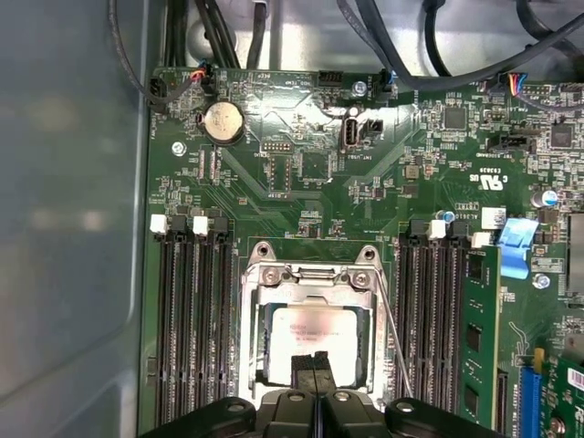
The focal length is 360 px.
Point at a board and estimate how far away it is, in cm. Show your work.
Pixel: (463, 151)
Opposite edges: (145, 250), (568, 255)
Size in pixels = √((568 - 145)² + (255 - 250)²) = 423 px
True size ≈ 22.3 cm
Depth = focal length × true size / size in pixels = 360 × 22.3 / 423 = 19.0 cm
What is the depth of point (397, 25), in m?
0.207
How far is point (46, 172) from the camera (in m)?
0.116
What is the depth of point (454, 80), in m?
0.184
